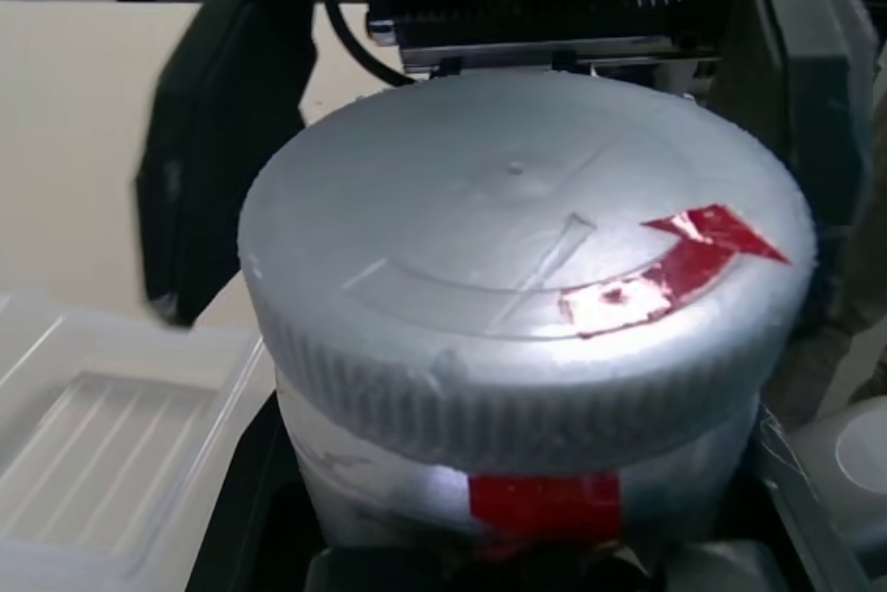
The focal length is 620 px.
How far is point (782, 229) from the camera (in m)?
0.061
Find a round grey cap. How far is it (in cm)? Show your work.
Position in the image: (512, 273)
Edges: (244, 273), (809, 273)
Apparent size = 809 − 244 = 565 px
True size ≈ 5.6 cm
Distance from the camera = focal length × true size / apparent size = 620 × 5.6 / 565 = 6.1 cm
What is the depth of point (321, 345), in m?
0.056
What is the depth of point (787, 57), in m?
0.089
